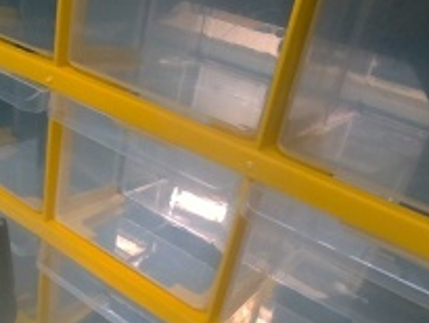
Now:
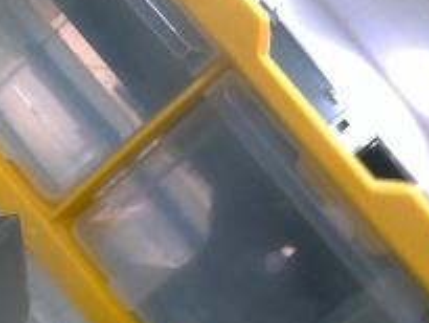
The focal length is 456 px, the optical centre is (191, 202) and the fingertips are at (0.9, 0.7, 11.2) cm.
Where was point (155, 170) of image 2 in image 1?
[328, 86]
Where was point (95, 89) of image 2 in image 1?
[250, 56]
